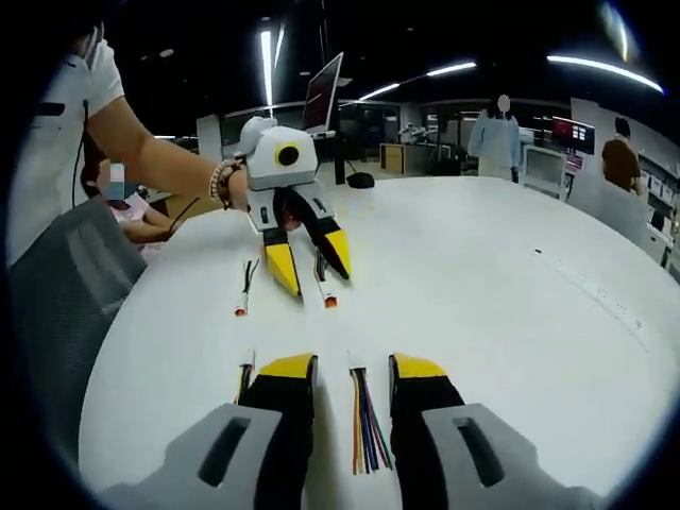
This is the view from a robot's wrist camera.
Of the two, the surface at (159, 287) and the surface at (332, 80), which is closest to the camera?
A: the surface at (159, 287) B: the surface at (332, 80)
A
Distance between the surface at (159, 287) and the surface at (362, 102) please
A: 1182 cm B: 635 cm C: 341 cm
B
Tell me the distance from the viewpoint to the surface at (303, 196).
A: 24 cm B: 51 cm C: 12 cm
A
In this picture, how far from the camera is the surface at (508, 266)?
A: 16 cm B: 22 cm
B
Find the real distance, not the image one, between the surface at (319, 270) and the surface at (303, 196).
A: 9 cm B: 5 cm
A
what depth is the surface at (319, 270) at
A: 209 cm B: 24 cm C: 49 cm D: 102 cm
B
I want to know how far the surface at (362, 102) is from the camera.
A: 494 cm B: 261 cm
A
How far away from the viewer does the surface at (176, 247) sit?
A: 34 cm B: 22 cm
A
